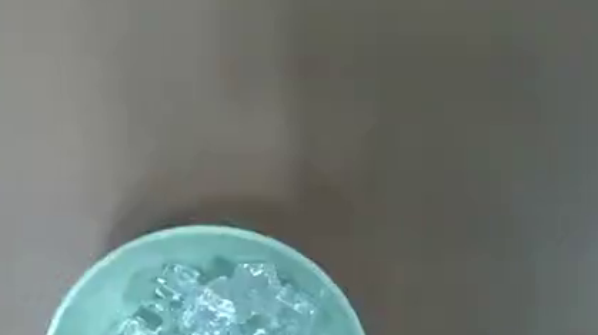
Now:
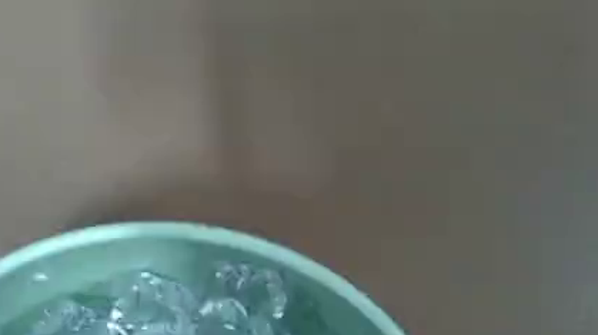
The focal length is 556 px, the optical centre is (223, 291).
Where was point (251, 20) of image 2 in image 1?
[259, 101]
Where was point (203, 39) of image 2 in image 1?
[229, 113]
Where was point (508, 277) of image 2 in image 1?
[423, 259]
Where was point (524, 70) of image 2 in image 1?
[429, 130]
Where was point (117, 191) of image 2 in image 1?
[176, 205]
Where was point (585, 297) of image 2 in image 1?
[475, 272]
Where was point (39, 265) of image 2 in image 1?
[141, 248]
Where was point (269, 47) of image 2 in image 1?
[269, 117]
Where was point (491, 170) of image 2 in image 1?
[410, 191]
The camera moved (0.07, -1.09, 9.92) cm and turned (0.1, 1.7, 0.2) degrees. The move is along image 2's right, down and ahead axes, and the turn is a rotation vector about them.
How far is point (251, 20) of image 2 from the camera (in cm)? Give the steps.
In image 1: (259, 101)
Lens distortion: small
Corrected for the turn = (259, 101) rotated by (-0.1, -1.7, -0.2) degrees = (242, 102)
Shift in y = 102 − 20 = 82 px
Pixels from centre = 102 − 291 = -189 px
Depth = (focal length × move down − pixels from centre × move ahead) / shift = (556 × (-1.09) − (-189) × 9.92) / 82 = (-606.04 − (-1874.88)) / 82 = 1268.84 / 82 = 15.5 cm
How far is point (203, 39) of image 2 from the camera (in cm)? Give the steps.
In image 1: (229, 113)
Lens distortion: small
Corrected for the turn = (229, 113) rotated by (-0.1, -1.7, -0.2) degrees = (212, 114)
Shift in y = 114 − 39 = 75 px
Pixels from centre = 114 − 291 = -177 px
Depth = (focal length × move down − pixels from centre × move ahead) / shift = (556 × (-1.09) − (-177) × 9.92) / 75 = (-606.04 − (-1755.84)) / 75 = 1149.8 / 75 = 15.3 cm
